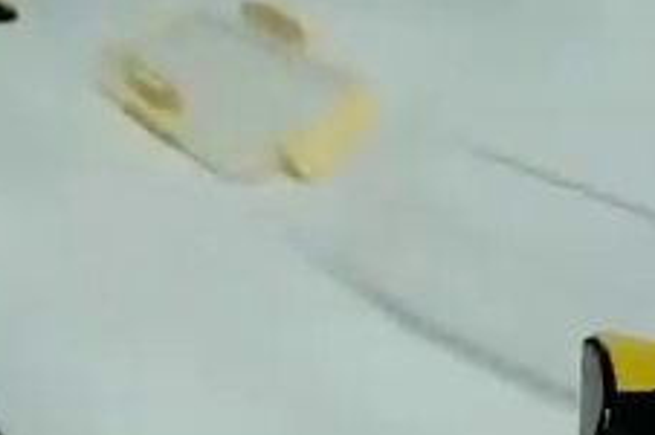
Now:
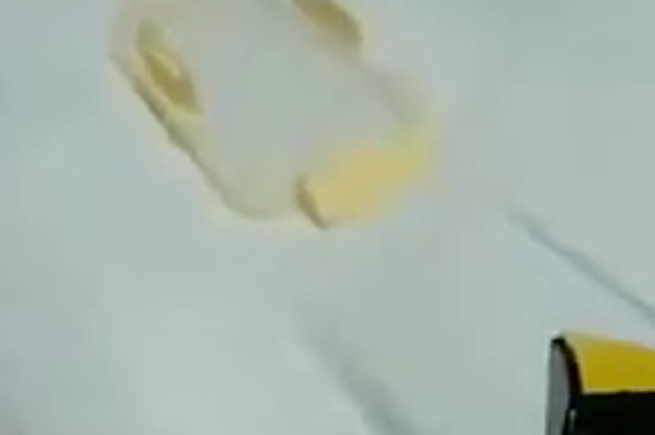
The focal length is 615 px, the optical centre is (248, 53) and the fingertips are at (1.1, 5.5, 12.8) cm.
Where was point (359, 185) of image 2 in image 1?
[330, 146]
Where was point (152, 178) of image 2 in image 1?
[146, 172]
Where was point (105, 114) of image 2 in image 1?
[97, 133]
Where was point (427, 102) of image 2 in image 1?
[377, 77]
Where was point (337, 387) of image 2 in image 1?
[342, 288]
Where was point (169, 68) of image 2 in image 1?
[151, 83]
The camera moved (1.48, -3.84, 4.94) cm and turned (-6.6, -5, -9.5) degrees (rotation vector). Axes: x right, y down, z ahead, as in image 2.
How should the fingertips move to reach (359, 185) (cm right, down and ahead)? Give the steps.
In image 1: (330, 146)
Lens distortion: small
Corrected for the turn = (330, 146) rotated by (6.6, 5, 9.5) degrees = (373, 92)
Parallax in y = 92 - 185 = -93 px
Pixels from centre = 92 - 53 = 39 px
Depth = (focal length * move down - pixels from centre * move ahead) / parallax = (615 * (-3.84) - 39 * 4.94) / (-93) = (-2361.6 - 192.66) / (-93) = -2554.26 / (-93) = 27.5 cm
Right of the camera: about 5.1 cm
Down from the camera: about 6.1 cm
Offset = (right, down, depth) - fingertips = (5.1, 6.1, 27.5) - (1.1, 5.5, 12.8) = (4.0, 0.6, 14.7) cm
Between the fingers? no
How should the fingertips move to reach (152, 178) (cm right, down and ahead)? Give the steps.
In image 1: (146, 172)
Lens distortion: small
Corrected for the turn = (146, 172) rotated by (6.6, 5, 9.5) degrees = (189, 86)
Parallax in y = 86 - 178 = -92 px
Pixels from centre = 86 - 53 = 33 px
Depth = (focal length * move down - pixels from centre * move ahead) / parallax = (615 * (-3.84) - 33 * 4.94) / (-92) = (-2361.6 - 163.02) / (-92) = -2524.62 / (-92) = 27.4 cm
Right of the camera: about -4.4 cm
Down from the camera: about 5.7 cm
Offset = (right, down, depth) - fingertips = (-4.4, 5.7, 27.4) - (1.1, 5.5, 12.8) = (-5.5, 0.2, 14.6) cm
Between the fingers? no
